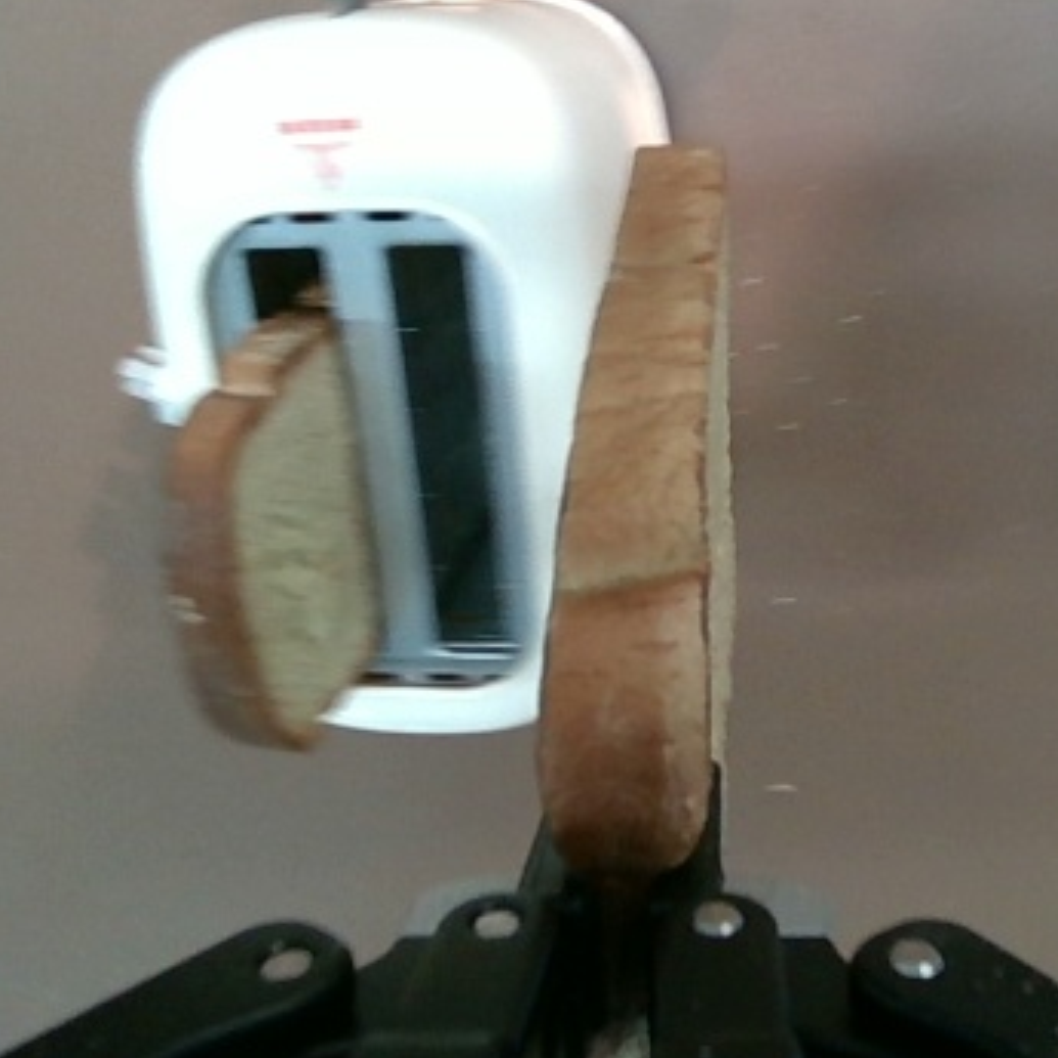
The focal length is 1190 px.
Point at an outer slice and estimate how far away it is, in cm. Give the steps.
Position in the image: (274, 587)
Opposite edges: (245, 338), (290, 746)
Span in the image = √((290 - 245)² + (746 - 338)²) = 410 px
True span ≈ 10.8 cm
Depth = focal length · true span / span in the image = 1190 · 10.8 / 410 = 31.3 cm
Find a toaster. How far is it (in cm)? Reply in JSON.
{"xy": [415, 151], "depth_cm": 31.6}
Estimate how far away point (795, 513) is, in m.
0.521
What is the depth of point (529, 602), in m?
0.360
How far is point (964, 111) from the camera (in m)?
0.458
